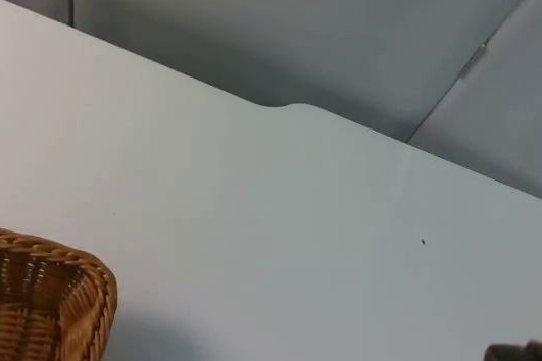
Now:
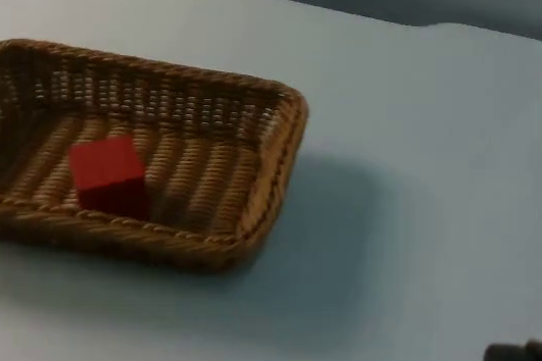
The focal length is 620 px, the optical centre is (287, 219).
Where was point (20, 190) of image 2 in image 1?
out of view
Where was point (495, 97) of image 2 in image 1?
[337, 225]
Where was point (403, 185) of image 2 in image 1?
out of view
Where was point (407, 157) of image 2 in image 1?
[233, 318]
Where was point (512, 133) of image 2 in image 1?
[347, 280]
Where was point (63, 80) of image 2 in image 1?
out of view
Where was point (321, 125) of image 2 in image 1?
[140, 268]
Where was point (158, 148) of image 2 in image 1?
out of view
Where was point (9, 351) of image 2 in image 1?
out of view
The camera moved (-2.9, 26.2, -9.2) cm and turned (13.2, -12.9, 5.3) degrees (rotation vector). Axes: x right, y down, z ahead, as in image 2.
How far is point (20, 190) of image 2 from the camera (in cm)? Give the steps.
Match in image 1: out of view, so can't triangulate
Depth ≈ 52.0 cm
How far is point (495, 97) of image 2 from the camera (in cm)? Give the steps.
Match in image 1: (337, 225)
Lens distortion: small
Corrected for the turn = (337, 225) rotated by (-13.2, 12.9, -5.3) degrees = (494, 363)
Parallax in y = 363 - 97 = 266 px
Pixels from centre = 363 - 219 = 144 px
Depth = (focal length * move down - pixels from centre * move ahead) / parallax = (620 * 26.2 - 144 * (-9.2)) / 266 = (16244 - (-1324.8)) / 266 = 17568.8 / 266 = 66.0 cm
